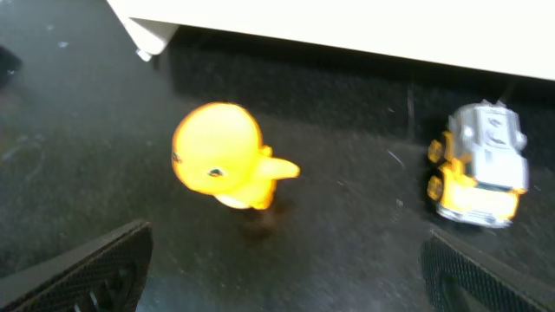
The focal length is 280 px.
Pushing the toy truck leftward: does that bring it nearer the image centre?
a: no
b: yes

b: yes

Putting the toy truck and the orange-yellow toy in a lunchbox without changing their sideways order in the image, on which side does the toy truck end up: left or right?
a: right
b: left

a: right

